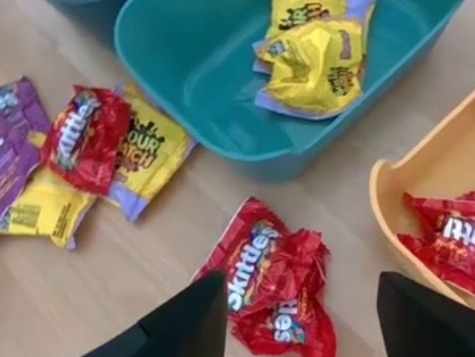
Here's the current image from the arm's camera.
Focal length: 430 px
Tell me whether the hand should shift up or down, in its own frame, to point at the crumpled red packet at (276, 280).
down

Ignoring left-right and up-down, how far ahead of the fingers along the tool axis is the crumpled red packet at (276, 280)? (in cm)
13cm

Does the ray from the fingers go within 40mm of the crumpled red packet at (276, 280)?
no

